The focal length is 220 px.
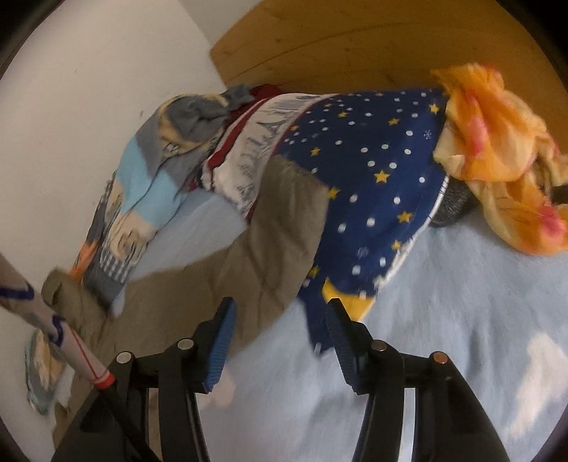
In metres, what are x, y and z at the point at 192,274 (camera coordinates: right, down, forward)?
(-0.134, 0.045, 0.312)

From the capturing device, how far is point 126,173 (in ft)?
1.470

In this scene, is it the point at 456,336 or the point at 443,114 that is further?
the point at 443,114

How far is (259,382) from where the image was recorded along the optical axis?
0.647ft

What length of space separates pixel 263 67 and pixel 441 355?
78.1 cm

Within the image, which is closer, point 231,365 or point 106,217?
point 231,365

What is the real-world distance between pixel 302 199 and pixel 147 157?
432 mm

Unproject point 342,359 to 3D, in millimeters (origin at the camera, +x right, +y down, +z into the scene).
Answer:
(26, 48, 80)

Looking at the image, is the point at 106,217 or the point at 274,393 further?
the point at 106,217

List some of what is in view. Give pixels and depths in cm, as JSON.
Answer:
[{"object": "starred pillow", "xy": [373, 171], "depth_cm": 19.8}]

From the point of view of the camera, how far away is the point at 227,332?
0.091 meters

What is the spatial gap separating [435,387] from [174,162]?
585 millimetres

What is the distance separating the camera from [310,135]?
0.271m

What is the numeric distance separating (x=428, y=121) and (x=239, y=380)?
14.05 inches

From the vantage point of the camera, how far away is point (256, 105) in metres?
0.471

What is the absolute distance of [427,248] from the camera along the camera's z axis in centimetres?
19.3

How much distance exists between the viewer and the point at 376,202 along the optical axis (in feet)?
0.635

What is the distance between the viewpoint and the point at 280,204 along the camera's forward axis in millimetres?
255
